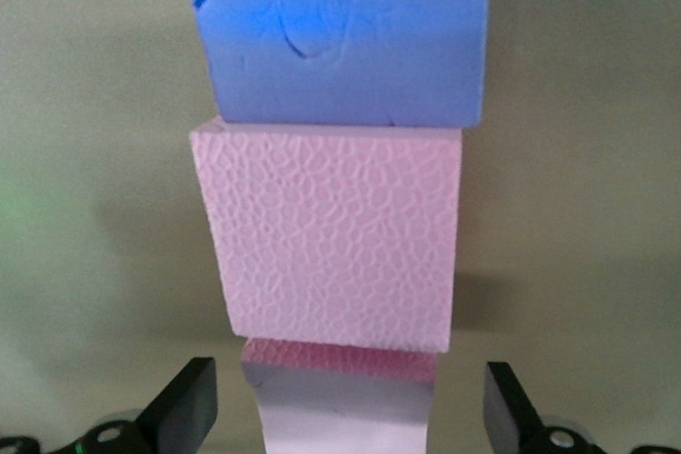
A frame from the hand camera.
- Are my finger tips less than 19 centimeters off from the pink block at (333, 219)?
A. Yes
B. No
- A.
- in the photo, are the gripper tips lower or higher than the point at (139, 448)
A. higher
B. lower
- A.
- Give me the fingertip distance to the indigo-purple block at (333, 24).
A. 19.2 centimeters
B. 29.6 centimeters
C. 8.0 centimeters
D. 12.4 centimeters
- D.
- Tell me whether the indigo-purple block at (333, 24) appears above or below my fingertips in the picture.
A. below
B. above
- B.
